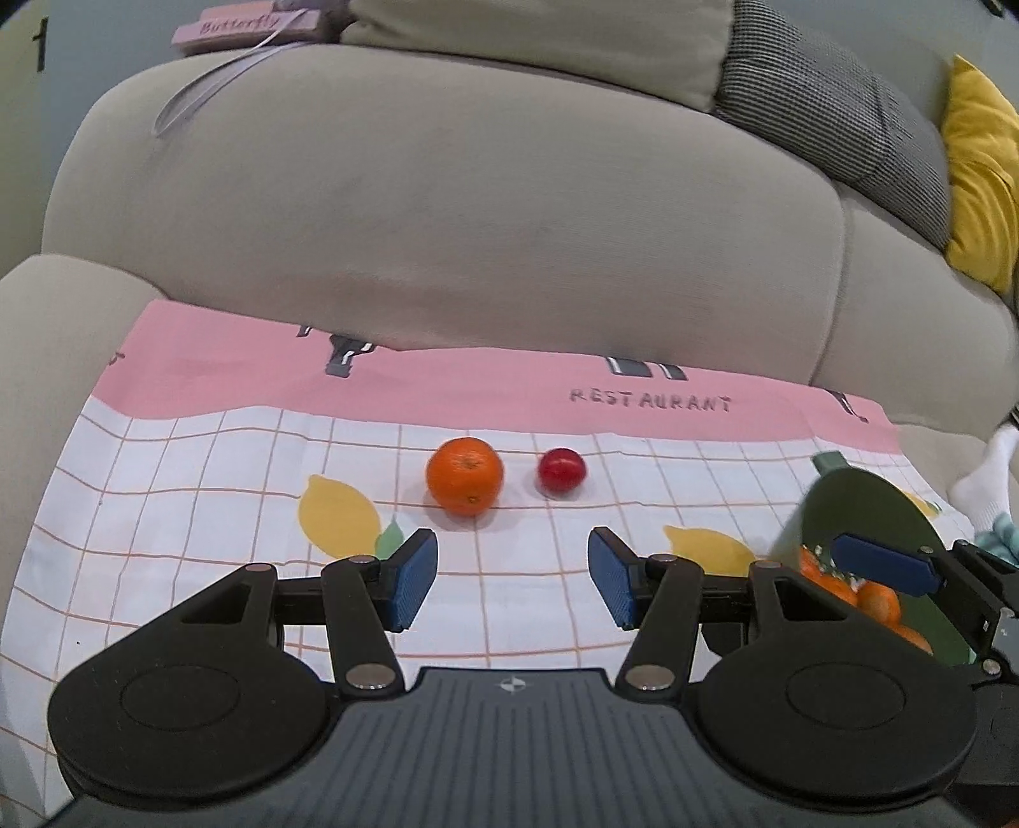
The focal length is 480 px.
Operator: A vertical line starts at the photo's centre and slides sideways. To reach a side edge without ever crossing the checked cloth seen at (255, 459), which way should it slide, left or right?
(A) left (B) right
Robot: B
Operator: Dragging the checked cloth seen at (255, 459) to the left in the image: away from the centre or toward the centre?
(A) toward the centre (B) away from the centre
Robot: B
